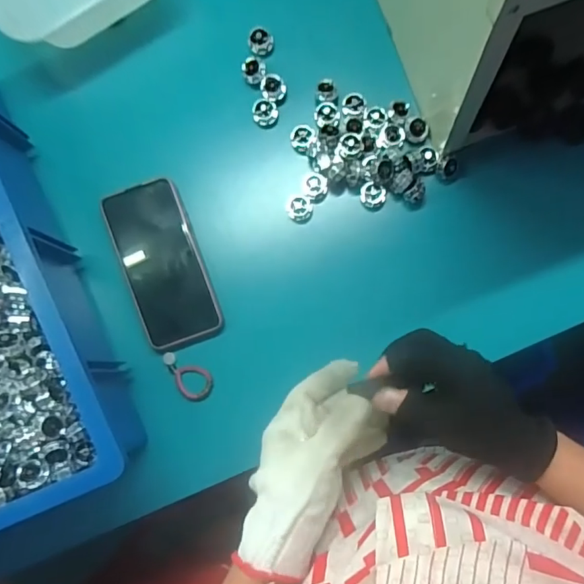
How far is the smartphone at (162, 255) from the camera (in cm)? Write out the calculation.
Edge pixels: (134, 187), (191, 343)
Actual size across the view: about 17.2 cm
Size in pixels = sqrt((191 - 134)^2 + (343 - 187)^2) = 166 px
Focal length: about 490 px
Distance = focal length * actual size / size in pixels = 490 * 17.2 / 166 = 50.8 cm
